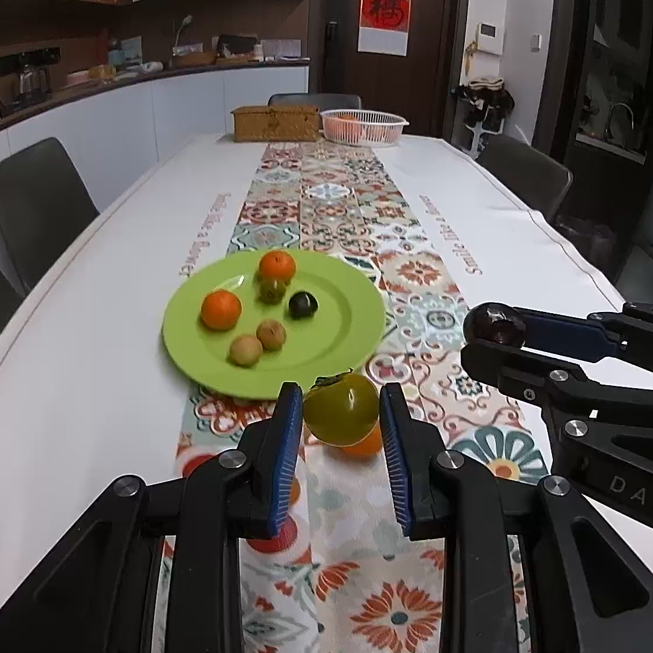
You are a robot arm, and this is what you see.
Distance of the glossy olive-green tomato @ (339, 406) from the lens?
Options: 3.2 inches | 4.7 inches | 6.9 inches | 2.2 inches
4.7 inches
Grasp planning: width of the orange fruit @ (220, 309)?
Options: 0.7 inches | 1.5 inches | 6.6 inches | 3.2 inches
1.5 inches
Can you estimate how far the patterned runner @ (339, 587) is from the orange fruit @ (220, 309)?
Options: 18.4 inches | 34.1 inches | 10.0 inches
10.0 inches
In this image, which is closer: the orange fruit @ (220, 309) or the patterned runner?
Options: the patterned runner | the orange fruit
the patterned runner
